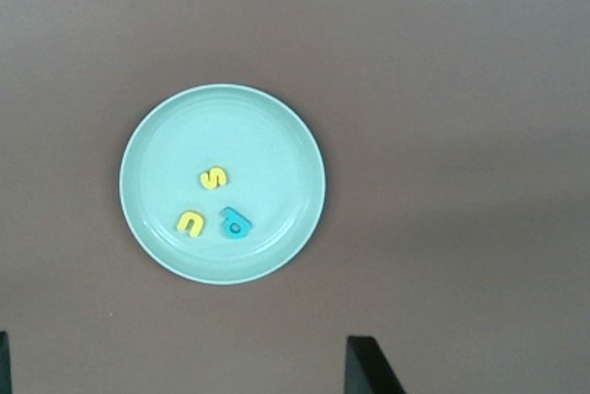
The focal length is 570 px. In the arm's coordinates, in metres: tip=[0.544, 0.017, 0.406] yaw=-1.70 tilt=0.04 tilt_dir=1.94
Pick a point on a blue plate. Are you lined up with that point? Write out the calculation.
Blue plate: pixel (251, 220)
Spot straight below the gripper: (220, 145)
Gap right in the picture ≈ 0.029 m
Gap up in the picture ≈ -0.076 m
Picture right, in the arm's axes = (cos(yaw), sin(yaw)) = (cos(-1.70), sin(-1.70)) = (-0.129, -0.992)
Picture up, in the arm's axes = (-sin(yaw), cos(yaw)) = (0.992, -0.129)
Move = gap right × picture right + gap up × picture up = 0.029 × (-0.129, -0.992) + (-0.076) × (0.992, -0.129) = (-0.079, -0.019) m
Target = tip + move = (0.544, 0.017) + (-0.079, -0.019) = (0.465, -0.002) m
Distance to move = √((-0.079)² + (-0.019)²) = 0.081 m
Lined up (within 0.02 m)? 0.081 ≥ 0.02, so no
